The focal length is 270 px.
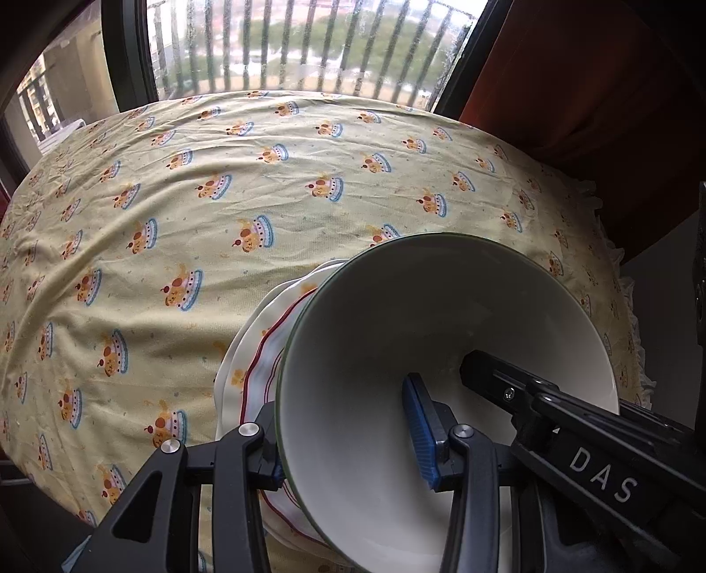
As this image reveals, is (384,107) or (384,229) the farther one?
(384,107)

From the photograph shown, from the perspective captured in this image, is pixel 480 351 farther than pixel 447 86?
No

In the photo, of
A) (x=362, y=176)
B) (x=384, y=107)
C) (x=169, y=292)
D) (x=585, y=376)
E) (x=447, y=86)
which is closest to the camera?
(x=585, y=376)

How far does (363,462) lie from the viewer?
94mm

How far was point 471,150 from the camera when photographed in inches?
13.63

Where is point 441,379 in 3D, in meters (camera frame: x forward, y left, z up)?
(0.128, -0.043, -0.036)

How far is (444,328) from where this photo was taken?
128mm

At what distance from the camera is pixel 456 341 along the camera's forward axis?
5.11 inches

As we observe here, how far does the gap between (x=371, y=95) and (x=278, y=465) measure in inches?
87.17

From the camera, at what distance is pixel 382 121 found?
32.4 cm

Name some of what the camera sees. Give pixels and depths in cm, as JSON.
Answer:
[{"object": "plate", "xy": [252, 353], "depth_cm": 14.2}, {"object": "bowls", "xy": [441, 335], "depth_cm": 12.9}, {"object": "bench", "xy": [221, 199], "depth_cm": 22.5}]

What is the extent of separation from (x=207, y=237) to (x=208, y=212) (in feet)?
0.098

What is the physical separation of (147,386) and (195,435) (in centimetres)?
5.4

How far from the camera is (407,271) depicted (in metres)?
0.110

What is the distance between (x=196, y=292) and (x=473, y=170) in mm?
370

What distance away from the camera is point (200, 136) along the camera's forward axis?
254mm

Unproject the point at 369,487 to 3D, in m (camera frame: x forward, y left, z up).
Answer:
(0.087, -0.005, -0.068)

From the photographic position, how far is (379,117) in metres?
0.325
